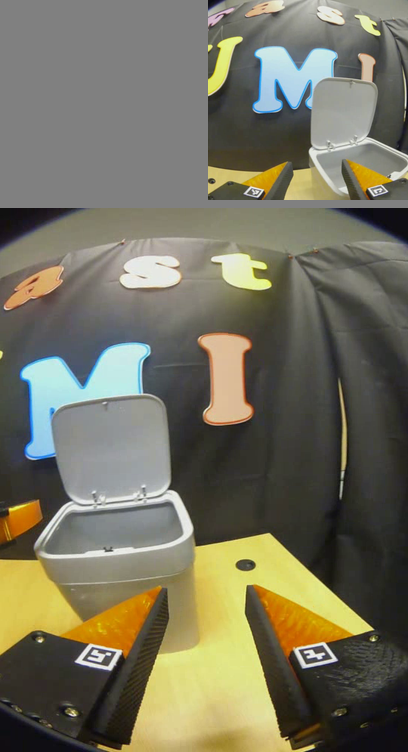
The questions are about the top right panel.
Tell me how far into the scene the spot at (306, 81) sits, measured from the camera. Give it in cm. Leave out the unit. 47.2
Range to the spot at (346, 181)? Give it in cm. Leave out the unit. 9.0
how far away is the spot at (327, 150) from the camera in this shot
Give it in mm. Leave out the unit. 279
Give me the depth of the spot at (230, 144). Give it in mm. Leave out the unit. 405
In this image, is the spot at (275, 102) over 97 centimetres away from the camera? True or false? False
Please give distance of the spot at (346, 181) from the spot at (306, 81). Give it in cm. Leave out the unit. 43.2
